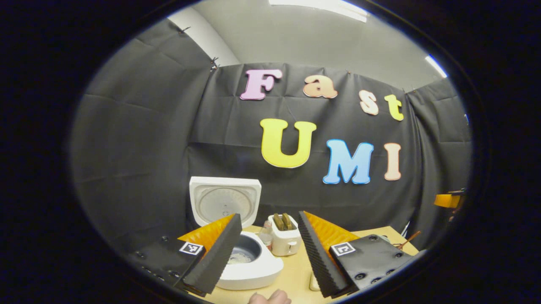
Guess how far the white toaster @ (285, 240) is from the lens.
0.447 metres
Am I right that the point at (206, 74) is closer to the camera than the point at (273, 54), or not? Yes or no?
yes
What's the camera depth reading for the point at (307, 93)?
0.871 metres
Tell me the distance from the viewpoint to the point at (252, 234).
0.447 metres
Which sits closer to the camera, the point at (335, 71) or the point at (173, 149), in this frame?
the point at (173, 149)
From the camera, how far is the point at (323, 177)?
0.788 metres
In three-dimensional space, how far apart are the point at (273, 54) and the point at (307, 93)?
2.246 metres
